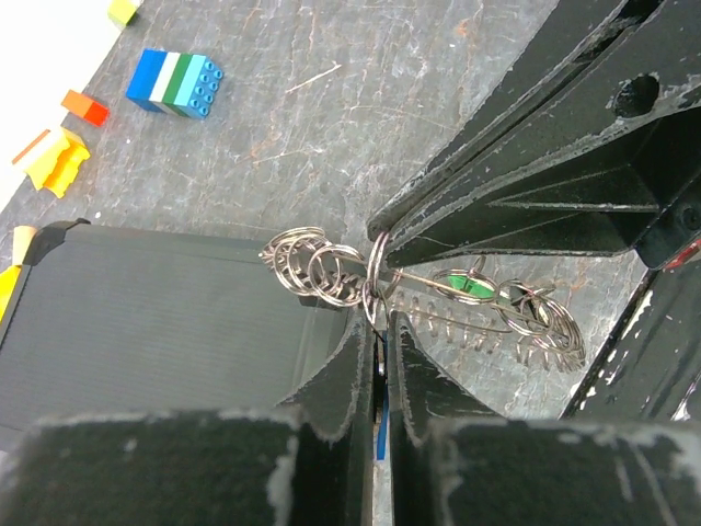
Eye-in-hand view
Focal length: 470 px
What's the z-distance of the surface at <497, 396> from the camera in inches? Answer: 15.2 inches
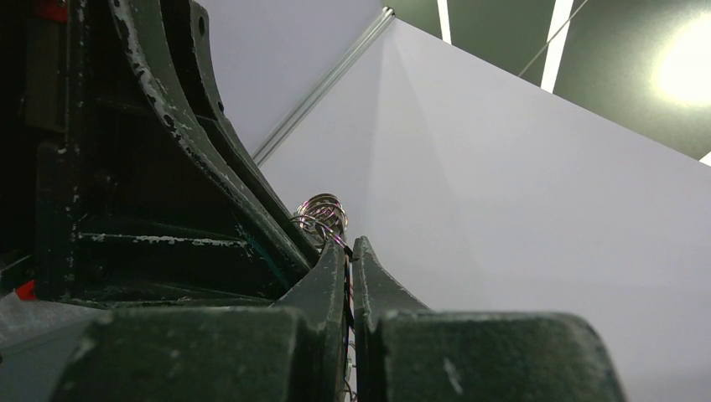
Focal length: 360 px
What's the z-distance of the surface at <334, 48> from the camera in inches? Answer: 39.4 inches
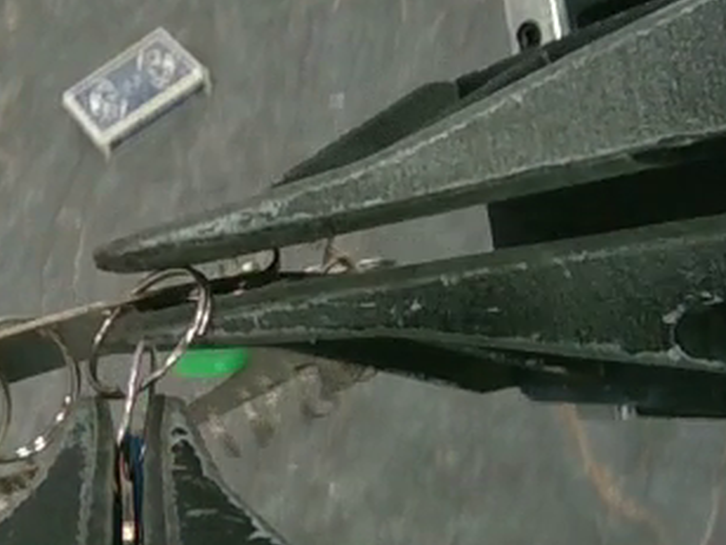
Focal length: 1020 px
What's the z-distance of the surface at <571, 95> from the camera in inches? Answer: 5.2 inches
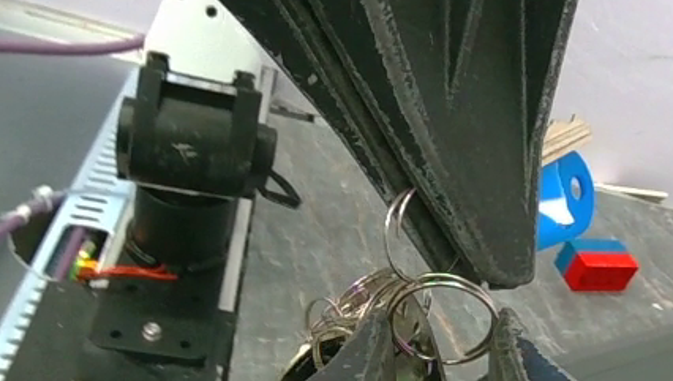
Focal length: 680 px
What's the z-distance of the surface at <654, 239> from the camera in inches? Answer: 27.6 inches
